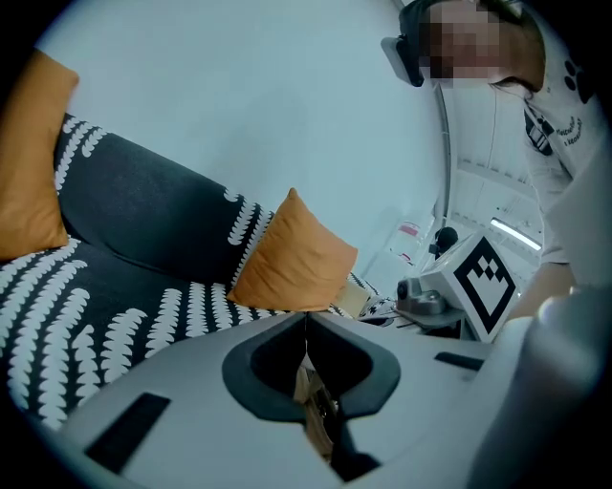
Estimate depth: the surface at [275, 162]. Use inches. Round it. ~21 in
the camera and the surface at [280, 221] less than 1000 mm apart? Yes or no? yes
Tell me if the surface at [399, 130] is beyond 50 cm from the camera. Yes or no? yes
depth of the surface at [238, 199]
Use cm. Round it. ~45 cm
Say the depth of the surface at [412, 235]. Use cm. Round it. ~115 cm
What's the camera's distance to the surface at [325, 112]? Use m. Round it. ~0.55 m
